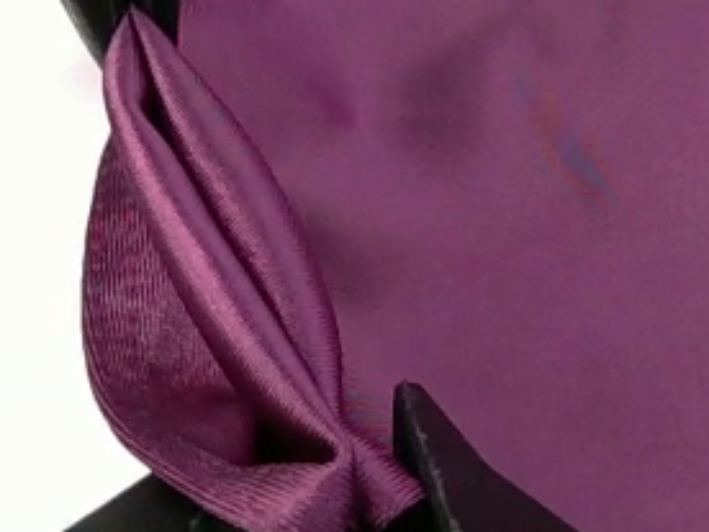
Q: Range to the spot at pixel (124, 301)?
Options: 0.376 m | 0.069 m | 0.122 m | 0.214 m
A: 0.122 m
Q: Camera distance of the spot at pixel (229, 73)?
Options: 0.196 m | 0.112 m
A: 0.196 m
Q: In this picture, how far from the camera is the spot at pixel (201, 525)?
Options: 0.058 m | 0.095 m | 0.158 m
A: 0.095 m
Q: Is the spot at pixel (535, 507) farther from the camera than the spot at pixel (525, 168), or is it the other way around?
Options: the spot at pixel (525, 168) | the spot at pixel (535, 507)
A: the spot at pixel (525, 168)
